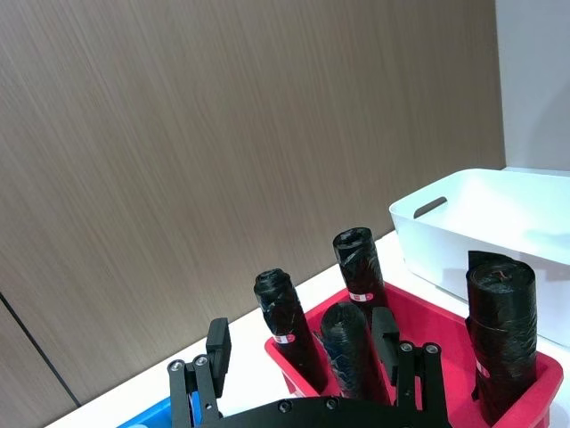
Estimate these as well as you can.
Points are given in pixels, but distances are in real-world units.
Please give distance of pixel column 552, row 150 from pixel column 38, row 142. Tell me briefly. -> About 37.4 in apart.
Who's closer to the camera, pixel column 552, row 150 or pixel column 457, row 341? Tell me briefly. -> Pixel column 457, row 341, it seems.
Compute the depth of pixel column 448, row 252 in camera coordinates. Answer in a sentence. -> Its depth is about 18.3 in.
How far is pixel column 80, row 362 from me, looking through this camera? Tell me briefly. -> Estimated at 19.9 in.
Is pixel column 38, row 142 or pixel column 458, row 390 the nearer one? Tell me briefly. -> pixel column 458, row 390
